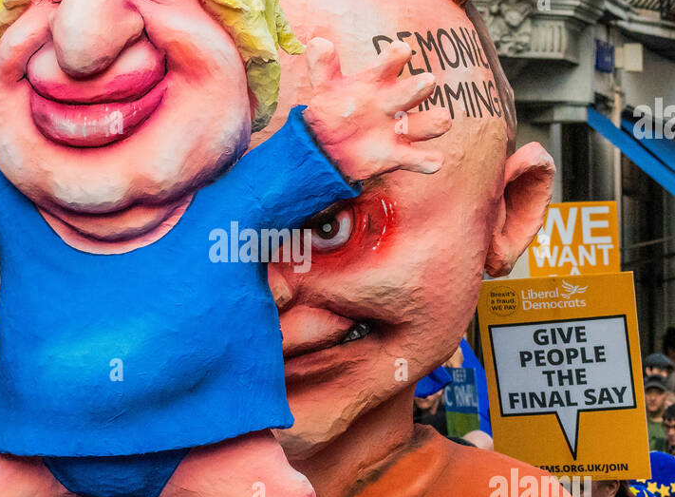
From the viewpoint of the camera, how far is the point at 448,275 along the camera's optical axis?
5108 mm

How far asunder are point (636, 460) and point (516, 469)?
6.40 feet

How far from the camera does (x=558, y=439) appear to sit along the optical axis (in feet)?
24.4

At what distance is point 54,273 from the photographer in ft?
14.8

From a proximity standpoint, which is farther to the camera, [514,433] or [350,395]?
[514,433]

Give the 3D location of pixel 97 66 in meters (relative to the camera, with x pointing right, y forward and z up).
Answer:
(-0.53, 4.45, 0.40)

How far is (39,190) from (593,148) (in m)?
17.3

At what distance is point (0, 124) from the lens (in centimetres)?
461

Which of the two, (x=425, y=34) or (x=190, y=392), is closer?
(x=190, y=392)

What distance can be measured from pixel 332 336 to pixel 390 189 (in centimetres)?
40

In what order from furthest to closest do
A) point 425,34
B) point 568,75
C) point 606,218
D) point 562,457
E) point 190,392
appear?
1. point 568,75
2. point 606,218
3. point 562,457
4. point 425,34
5. point 190,392

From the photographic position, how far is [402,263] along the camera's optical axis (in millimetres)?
5037

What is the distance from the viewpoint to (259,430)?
4551 mm

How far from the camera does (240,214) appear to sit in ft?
14.8

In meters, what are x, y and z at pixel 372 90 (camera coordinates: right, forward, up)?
(0.08, 4.48, 0.35)

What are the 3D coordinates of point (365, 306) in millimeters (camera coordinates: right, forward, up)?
(71, 5067, -144)

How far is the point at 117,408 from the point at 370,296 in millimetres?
872

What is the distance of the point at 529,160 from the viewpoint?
5452 millimetres

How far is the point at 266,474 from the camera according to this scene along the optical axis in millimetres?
4507

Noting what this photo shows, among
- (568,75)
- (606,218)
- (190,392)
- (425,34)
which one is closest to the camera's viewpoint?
(190,392)

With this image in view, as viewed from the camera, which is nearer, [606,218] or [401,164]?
[401,164]

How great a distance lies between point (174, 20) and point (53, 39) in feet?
0.89

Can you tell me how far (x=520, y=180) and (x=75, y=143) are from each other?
1.47 metres
